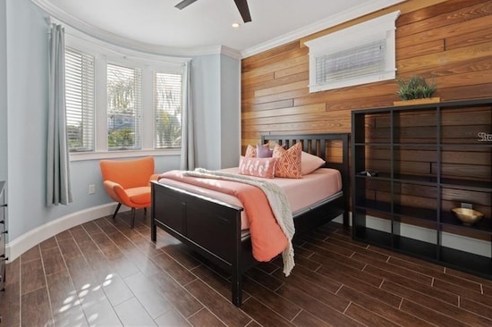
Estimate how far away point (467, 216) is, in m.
2.19
